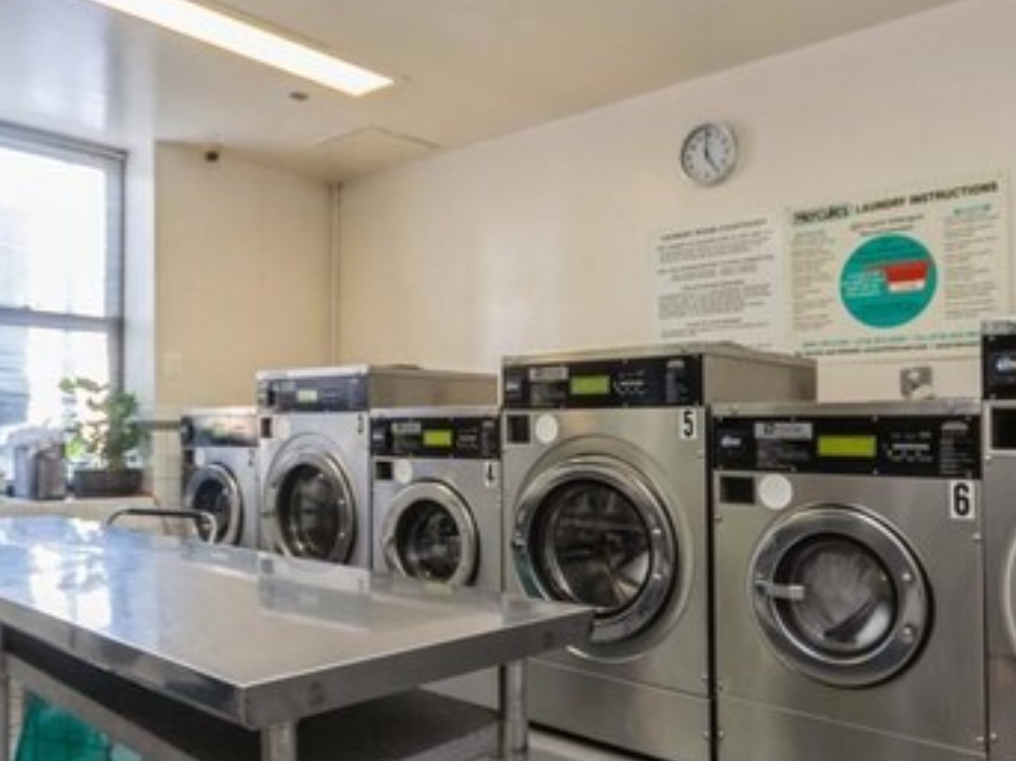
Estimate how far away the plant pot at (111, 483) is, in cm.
446.9
